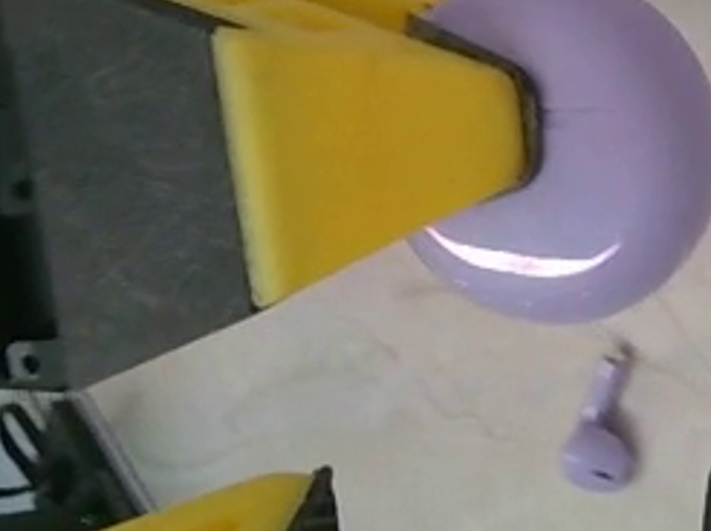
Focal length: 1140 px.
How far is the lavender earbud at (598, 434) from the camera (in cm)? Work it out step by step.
True size: about 2.7 cm
Edges: (598, 373), (598, 489)
Size in the image = 489 - 373 = 116 px
Distance = focal length * true size / size in the image = 1140 * 2.7 / 116 = 26.5 cm
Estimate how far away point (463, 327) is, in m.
0.321
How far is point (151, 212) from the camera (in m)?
0.142
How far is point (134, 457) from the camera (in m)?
0.514
